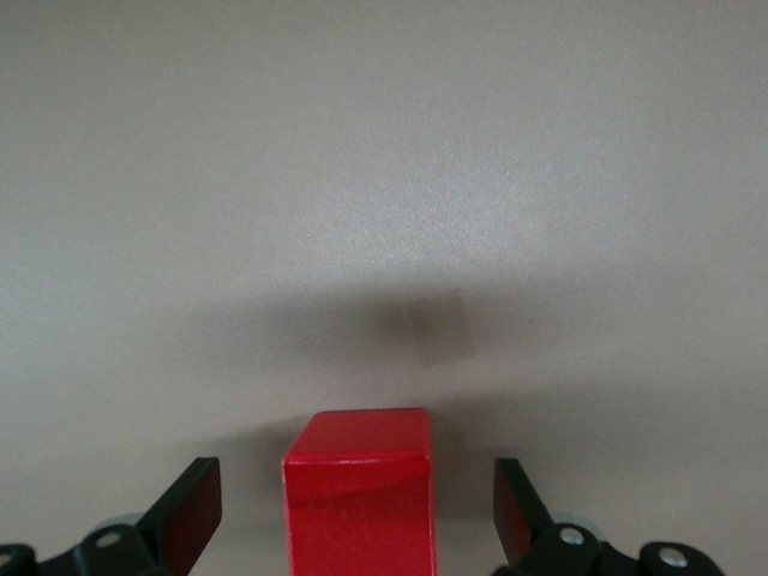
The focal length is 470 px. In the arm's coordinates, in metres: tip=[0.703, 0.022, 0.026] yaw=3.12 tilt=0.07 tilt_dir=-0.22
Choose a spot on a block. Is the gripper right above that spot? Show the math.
Block: pixel (358, 480)
Spot straight below the gripper: (358, 469)
Gap right in the image ≈ 0.002 m
Gap up in the image ≈ 0.002 m
Image right, in the arm's axes = (cos(yaw), sin(yaw)) = (cos(3.12), sin(3.12)) = (-1.000, 0.022)
Image up, in the arm's axes = (-sin(yaw), cos(yaw)) = (-0.022, -1.000)
Move = gap right × image right + gap up × image up = 0.002 × (-1.000, 0.022) + 0.002 × (-0.022, -1.000) = (-0.002, -0.002) m
New position = tip + move = (0.703, 0.022) + (-0.002, -0.002) = (0.701, 0.020) m
Length of the move = √((-0.002)² + (-0.002)²) = 0.003 m
Lined up (within 0.02 m)? 0.003 < 0.02, so yes
